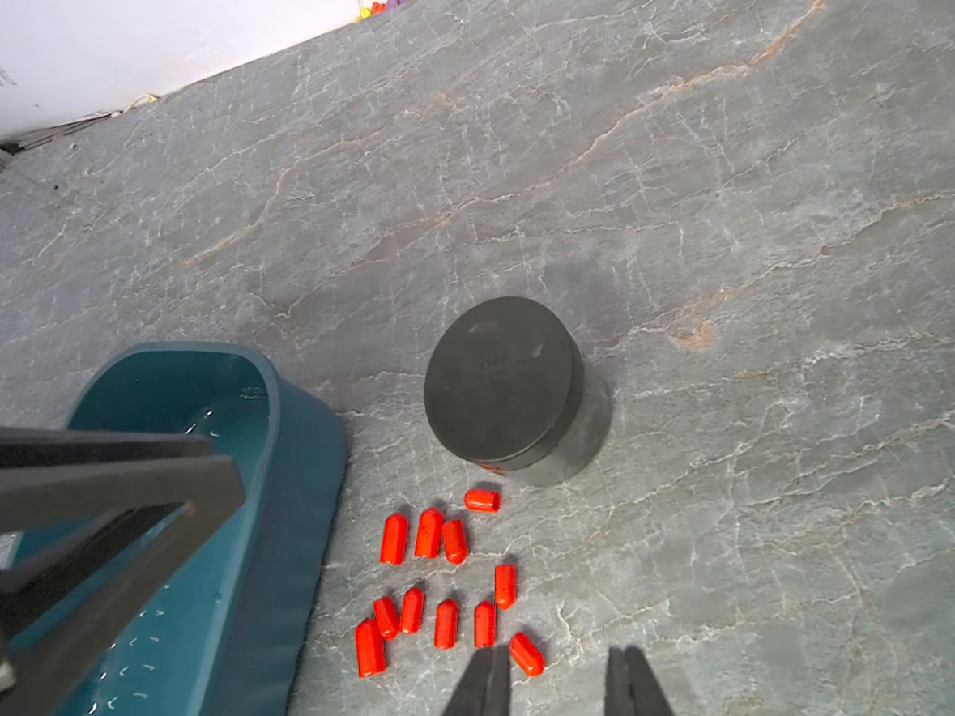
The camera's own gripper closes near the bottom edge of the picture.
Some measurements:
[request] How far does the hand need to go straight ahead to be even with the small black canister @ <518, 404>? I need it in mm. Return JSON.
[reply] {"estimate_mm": 127}
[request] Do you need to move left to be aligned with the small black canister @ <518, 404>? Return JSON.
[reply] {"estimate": true}
